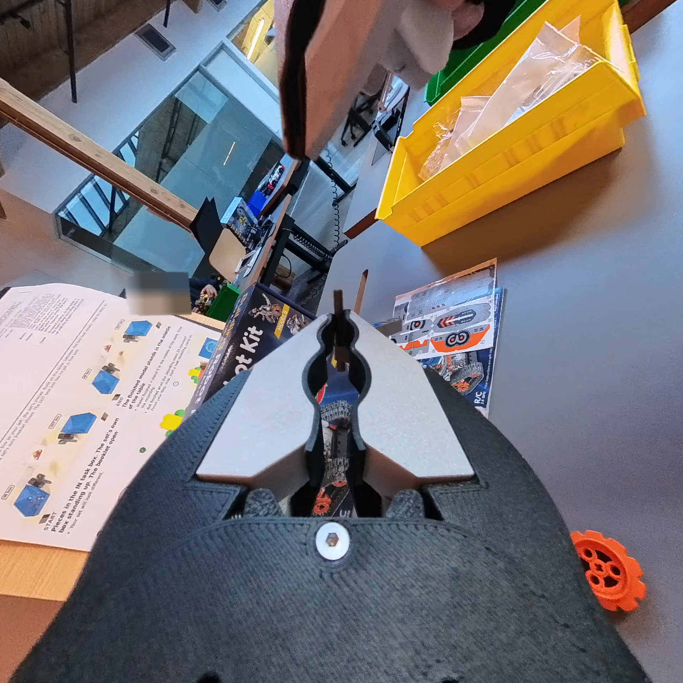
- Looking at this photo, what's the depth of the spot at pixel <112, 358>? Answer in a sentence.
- Measured from the camera, the spot at pixel <112, 358> is 0.37 meters away.
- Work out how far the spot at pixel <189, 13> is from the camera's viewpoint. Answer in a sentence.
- The camera is separated from the spot at pixel <189, 13> by 4.93 meters.
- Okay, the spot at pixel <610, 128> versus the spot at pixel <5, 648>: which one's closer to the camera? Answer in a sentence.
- Weighing the spot at pixel <610, 128> against the spot at pixel <5, 648> for camera distance, the nearer is the spot at pixel <610, 128>.
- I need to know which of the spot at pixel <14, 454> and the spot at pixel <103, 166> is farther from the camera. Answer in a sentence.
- Checking the spot at pixel <14, 454> against the spot at pixel <103, 166>, the farther from the camera turns out to be the spot at pixel <103, 166>.
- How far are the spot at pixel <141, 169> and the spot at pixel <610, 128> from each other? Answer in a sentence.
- The spot at pixel <610, 128> lies at a distance from the spot at pixel <141, 169> of about 5.28 meters.
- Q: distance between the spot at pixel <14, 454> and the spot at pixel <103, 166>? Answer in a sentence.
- distance from the spot at pixel <14, 454> to the spot at pixel <103, 166> is roughly 3.16 meters
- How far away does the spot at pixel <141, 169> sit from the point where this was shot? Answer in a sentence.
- The depth of the spot at pixel <141, 169> is 3.99 meters.
